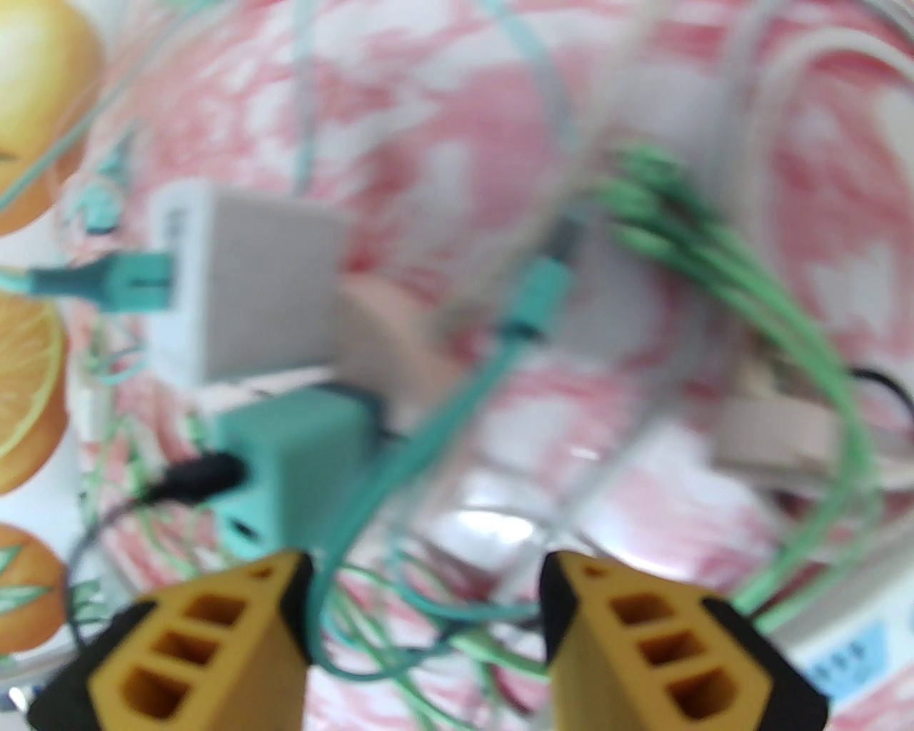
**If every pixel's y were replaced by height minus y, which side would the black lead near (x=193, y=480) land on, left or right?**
Left.

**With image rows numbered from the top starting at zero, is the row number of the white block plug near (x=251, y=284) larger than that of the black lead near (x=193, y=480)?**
No.

